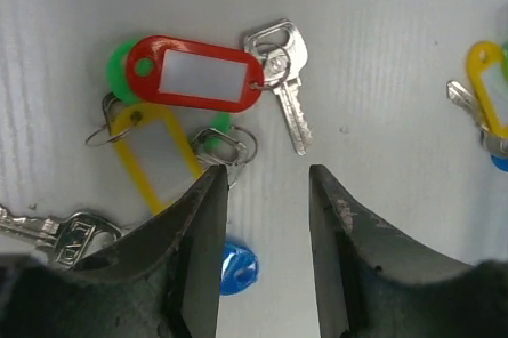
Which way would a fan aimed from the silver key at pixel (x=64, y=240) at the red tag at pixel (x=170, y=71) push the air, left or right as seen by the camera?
right
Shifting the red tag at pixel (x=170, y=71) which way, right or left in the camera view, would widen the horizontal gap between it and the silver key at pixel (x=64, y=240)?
right
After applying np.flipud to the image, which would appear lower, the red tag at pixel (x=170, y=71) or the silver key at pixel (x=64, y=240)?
the red tag
